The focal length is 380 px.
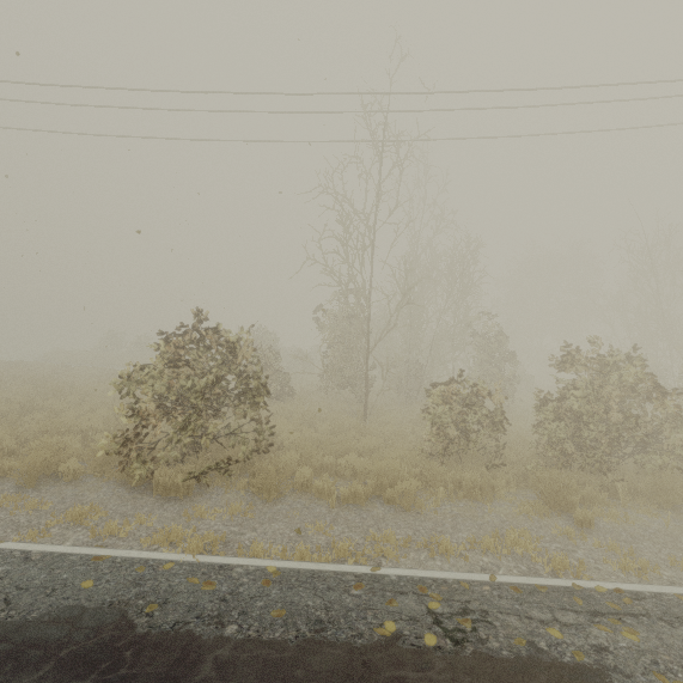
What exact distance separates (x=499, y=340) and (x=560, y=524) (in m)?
11.0

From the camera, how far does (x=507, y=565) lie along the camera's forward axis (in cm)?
533

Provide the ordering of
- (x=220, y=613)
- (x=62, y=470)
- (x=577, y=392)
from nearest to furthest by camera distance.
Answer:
(x=220, y=613), (x=62, y=470), (x=577, y=392)

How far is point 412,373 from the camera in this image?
60.4 ft

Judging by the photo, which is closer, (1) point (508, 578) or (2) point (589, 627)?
(2) point (589, 627)

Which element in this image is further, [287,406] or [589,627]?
[287,406]

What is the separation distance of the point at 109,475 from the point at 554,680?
305 inches

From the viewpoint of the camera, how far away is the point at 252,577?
454 centimetres

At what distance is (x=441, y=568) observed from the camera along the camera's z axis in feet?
16.8

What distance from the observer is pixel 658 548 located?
6081 millimetres

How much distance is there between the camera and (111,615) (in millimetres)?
3778

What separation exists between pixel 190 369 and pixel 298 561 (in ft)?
14.1

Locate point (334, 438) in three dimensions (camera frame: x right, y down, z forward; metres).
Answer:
(-0.18, 2.68, 10.69)

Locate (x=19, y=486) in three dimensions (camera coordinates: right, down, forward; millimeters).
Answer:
(-5776, 2601, 7079)

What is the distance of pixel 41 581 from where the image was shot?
13.9 ft

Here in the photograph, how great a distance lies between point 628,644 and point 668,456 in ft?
21.7

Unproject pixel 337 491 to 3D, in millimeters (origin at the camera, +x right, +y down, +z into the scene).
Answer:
(-61, 2959, 7677)

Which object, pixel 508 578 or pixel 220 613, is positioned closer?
pixel 220 613

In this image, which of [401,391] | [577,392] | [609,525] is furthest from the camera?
[401,391]

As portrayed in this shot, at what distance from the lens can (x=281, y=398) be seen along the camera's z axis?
16.2 m

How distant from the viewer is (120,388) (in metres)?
7.05
